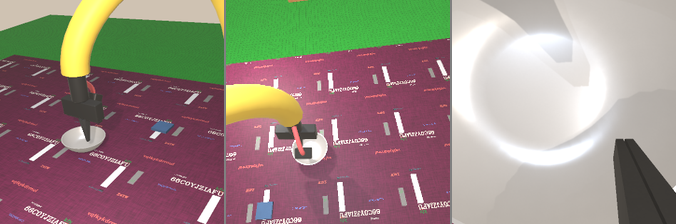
Prompt: Say how far the spot at (x=478, y=73) is from the bowl located at (x=541, y=80). Give it in cm.
Response: Around 2.8 centimetres.

Prompt: Compared with the spot at (x=545, y=161), is the spot at (x=478, y=73) closer to the camera? Write 1 for yes and 0 for no.
Response: 1

Prompt: From where this photo was taken, how far away is the bowl located at (x=541, y=80) (cm)?
Response: Around 12.6 centimetres.

Prompt: Quick one: depth of the spot at (x=521, y=150) (cm)?
Response: Around 14.4 centimetres.

Prompt: Length of the straight line joining the spot at (x=521, y=150) and the spot at (x=667, y=67) (cm)?
Response: Around 7.8 centimetres.

Prompt: Is the spot at (x=667, y=67) in front of the spot at (x=554, y=131), as seen from the camera? Write 1 for yes and 0 for no.
Response: 1

Prompt: How far does the camera sit from the spot at (x=465, y=96) (cm)?
Response: Around 12.5 centimetres.

